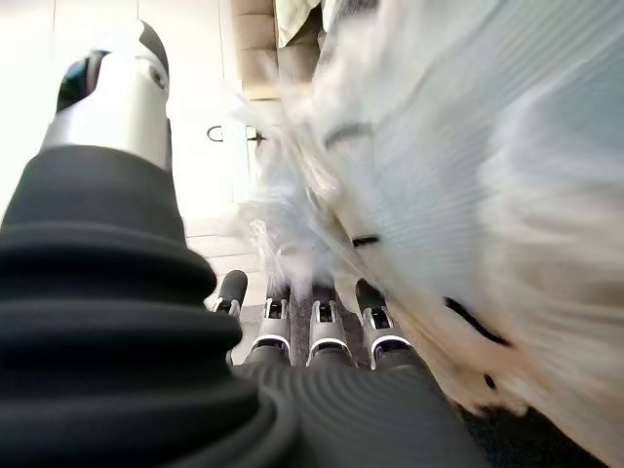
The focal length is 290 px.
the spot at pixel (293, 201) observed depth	0.138 meters
